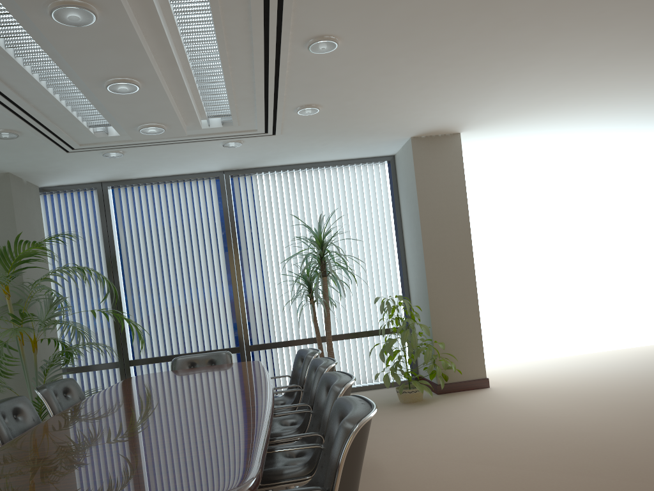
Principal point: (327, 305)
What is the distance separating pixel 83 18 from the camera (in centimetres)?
273

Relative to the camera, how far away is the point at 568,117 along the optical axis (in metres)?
6.54

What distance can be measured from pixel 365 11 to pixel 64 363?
450 centimetres

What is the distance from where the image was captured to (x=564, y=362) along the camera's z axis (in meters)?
7.83

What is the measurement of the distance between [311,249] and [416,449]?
303cm

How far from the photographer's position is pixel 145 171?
22.1 feet

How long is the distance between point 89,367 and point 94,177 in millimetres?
2343

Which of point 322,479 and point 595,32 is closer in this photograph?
point 322,479

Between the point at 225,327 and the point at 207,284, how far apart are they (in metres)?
0.59

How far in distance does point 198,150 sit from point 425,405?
3721mm

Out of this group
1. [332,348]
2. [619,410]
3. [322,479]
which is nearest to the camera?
[322,479]

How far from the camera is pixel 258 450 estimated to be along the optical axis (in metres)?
2.35

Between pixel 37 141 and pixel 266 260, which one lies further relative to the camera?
pixel 266 260

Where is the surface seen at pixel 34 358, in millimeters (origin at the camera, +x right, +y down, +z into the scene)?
(-2876, 520, 5543)

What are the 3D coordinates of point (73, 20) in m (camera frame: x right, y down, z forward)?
(-1.23, -1.39, 2.74)

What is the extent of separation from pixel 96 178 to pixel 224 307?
221 cm

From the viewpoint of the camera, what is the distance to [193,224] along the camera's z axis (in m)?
7.26

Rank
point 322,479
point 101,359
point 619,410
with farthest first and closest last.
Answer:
point 101,359 → point 619,410 → point 322,479

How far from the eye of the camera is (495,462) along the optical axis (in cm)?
408

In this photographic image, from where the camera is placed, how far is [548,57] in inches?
180

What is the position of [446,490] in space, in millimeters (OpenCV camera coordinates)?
(779, 1199, 3663)

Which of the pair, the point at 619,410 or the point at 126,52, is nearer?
the point at 126,52

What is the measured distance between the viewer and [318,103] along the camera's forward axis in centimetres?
503
